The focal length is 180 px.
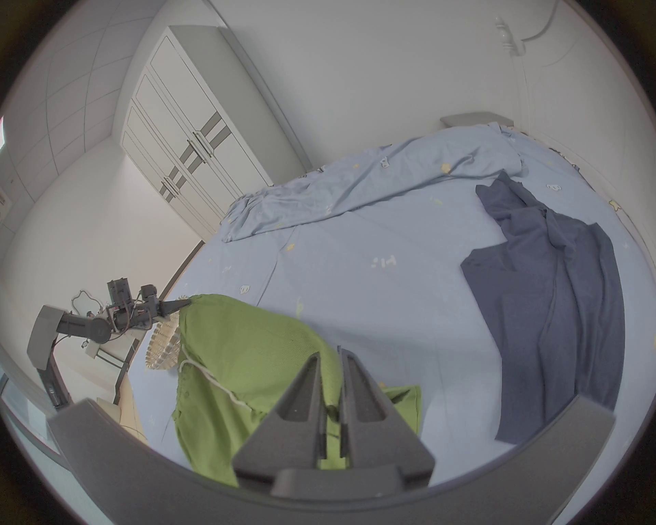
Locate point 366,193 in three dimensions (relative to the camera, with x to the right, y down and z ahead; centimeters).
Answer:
(11.8, -20.6, 50.5)

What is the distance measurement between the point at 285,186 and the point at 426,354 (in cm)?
105.9

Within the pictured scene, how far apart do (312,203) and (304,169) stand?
3.747 ft

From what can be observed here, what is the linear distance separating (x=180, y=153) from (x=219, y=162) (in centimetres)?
44.7

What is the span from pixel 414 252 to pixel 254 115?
4.709ft

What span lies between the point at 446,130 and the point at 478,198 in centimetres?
39.4

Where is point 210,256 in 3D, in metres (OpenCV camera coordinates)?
(-0.648, -0.032, 0.877)

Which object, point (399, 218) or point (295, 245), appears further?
point (295, 245)

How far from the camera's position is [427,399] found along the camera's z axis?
0.17 metres

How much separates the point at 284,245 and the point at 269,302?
0.716ft

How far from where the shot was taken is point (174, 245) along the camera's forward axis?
2447 mm

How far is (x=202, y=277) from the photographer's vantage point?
74.5cm

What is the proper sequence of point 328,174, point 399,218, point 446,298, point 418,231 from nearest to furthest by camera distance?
point 446,298
point 418,231
point 399,218
point 328,174

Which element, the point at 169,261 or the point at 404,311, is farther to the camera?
the point at 169,261

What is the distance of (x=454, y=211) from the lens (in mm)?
343

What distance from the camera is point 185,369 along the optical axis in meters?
0.29

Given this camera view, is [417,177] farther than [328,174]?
No

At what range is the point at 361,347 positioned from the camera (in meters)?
0.26

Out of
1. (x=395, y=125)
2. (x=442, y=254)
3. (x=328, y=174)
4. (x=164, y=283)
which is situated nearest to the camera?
(x=442, y=254)

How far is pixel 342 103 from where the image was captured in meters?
1.04

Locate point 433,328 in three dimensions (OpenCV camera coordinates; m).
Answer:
(0.155, 0.096, 0.226)

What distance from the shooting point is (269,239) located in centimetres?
65.3

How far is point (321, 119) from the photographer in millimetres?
1167
